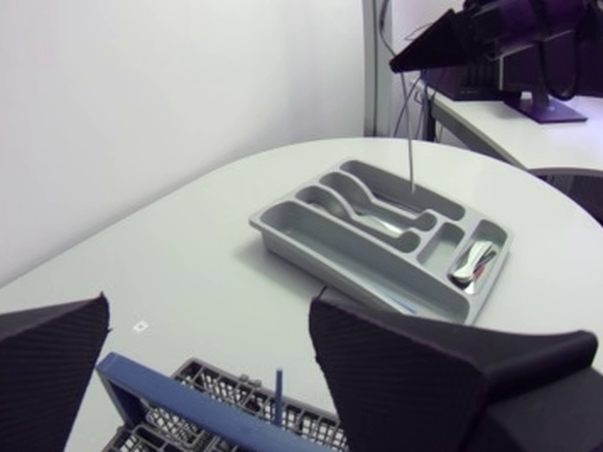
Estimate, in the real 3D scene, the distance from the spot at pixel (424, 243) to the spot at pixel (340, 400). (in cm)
roughly 48.4 cm
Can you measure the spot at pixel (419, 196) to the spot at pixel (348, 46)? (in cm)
roughly 73.5 cm
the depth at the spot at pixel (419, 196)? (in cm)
roughly 67.9 cm
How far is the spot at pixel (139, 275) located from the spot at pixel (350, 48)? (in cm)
roughly 102.0 cm
